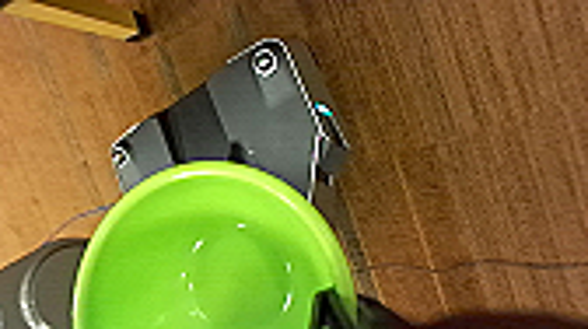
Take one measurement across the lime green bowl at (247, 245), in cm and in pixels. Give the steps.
Physical span: about 13.0 cm
Opposite edges: (89, 245), (337, 245)
Apparent span = 337 - 89 = 248 px
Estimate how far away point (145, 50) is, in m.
1.16
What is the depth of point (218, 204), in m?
0.18
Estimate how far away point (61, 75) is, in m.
1.33
